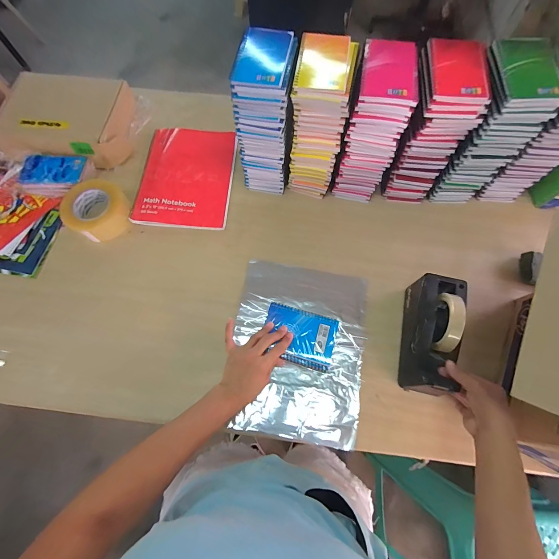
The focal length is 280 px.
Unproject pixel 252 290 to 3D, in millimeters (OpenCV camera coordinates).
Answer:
(-58, 23, 609)

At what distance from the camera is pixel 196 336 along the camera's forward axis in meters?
0.607

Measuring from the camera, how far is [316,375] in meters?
0.549

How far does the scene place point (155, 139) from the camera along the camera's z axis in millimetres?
750

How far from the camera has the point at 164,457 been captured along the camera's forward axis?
35.9 cm

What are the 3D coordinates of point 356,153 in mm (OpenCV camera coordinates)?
(149, -245, 550)

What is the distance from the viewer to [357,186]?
0.644 m

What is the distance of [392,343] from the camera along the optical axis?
1.866 feet

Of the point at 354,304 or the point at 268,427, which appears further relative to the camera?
the point at 354,304

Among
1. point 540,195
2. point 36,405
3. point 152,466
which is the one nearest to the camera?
point 152,466

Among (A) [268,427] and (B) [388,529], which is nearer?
(A) [268,427]

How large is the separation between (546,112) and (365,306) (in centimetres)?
43.4

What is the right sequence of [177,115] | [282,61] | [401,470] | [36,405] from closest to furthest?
[282,61] < [36,405] < [177,115] < [401,470]

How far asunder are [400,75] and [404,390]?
54.6cm

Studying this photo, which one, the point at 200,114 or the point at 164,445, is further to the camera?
the point at 200,114

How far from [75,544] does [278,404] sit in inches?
12.70

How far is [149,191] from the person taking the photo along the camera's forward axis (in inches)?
26.59

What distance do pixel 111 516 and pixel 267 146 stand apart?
60.1 cm

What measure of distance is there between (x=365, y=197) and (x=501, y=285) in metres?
0.351

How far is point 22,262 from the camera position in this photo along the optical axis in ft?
2.114

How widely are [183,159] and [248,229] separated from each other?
25.9cm

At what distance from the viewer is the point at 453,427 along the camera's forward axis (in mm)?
511

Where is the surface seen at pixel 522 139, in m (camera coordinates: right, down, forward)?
(0.436, -0.252, 0.507)
